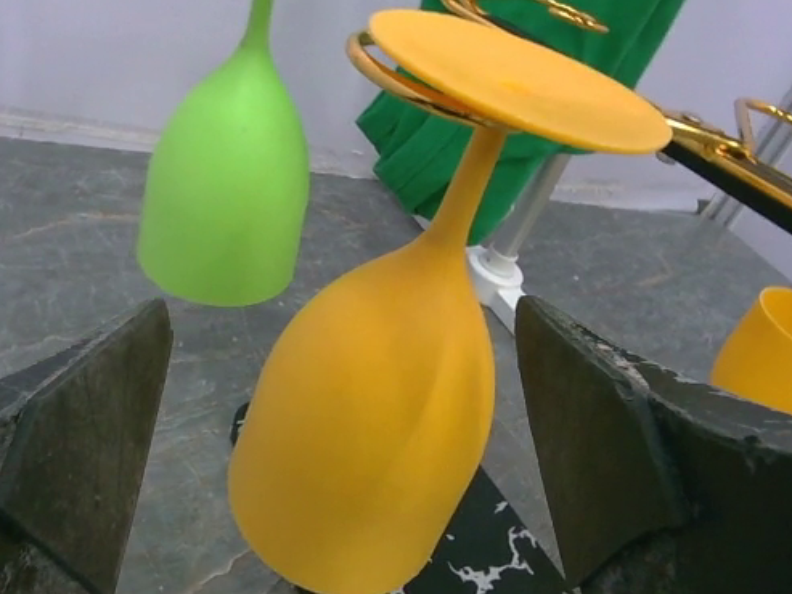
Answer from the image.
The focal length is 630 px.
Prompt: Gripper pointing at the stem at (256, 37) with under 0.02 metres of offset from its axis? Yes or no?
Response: No

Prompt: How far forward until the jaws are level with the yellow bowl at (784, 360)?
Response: That'd be 0.084 metres.

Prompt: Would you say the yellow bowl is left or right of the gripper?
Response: My answer: right.

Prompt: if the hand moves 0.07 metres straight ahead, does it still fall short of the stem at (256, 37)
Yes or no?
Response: Yes

